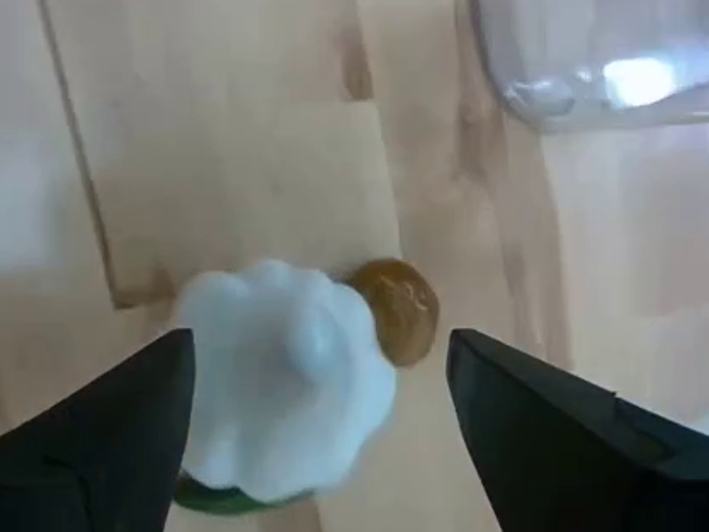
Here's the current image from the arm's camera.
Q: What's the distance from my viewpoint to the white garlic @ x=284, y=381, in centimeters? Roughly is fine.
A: 12cm.
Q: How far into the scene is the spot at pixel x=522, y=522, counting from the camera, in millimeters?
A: 91mm.
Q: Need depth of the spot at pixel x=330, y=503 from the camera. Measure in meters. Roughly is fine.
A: 0.17m.
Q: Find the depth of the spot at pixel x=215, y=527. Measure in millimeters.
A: 156mm.
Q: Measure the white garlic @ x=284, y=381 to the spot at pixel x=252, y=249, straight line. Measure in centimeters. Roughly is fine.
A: 5cm.
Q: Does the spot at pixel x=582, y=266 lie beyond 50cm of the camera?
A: No.
